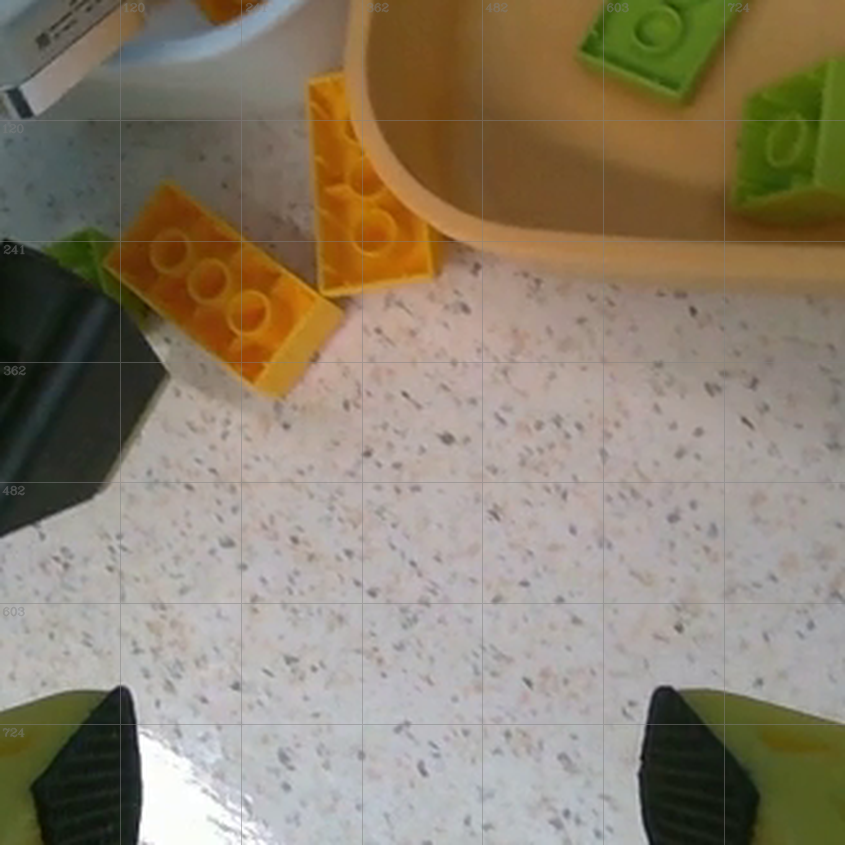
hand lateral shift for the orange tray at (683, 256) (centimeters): 6.0 right
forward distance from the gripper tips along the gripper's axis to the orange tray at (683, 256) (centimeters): 12.4
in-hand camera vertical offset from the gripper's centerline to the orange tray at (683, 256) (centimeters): 0.2 up
